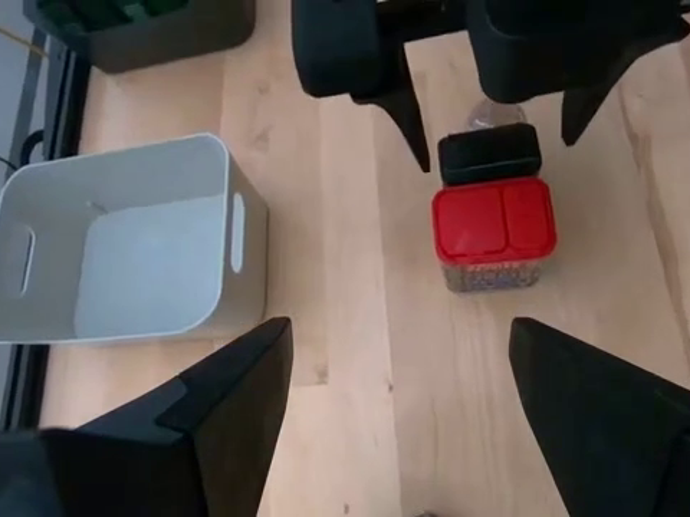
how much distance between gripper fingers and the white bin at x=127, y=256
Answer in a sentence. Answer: Measured at the fingertips, my distance to the white bin at x=127, y=256 is 36.6 cm.
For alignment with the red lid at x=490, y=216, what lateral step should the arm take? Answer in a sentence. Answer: Relative to the jaws, the side-to-side position of the red lid at x=490, y=216 is 6.3 cm to the right.
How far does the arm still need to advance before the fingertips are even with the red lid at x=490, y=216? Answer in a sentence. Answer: The forward distance from the fingertips along the approach axis to the red lid at x=490, y=216 is 15.7 cm.
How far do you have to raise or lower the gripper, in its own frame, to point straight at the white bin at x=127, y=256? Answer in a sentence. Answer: In the tool frame, the vertical correction needed to align with the white bin at x=127, y=256 is 7.8 cm down.
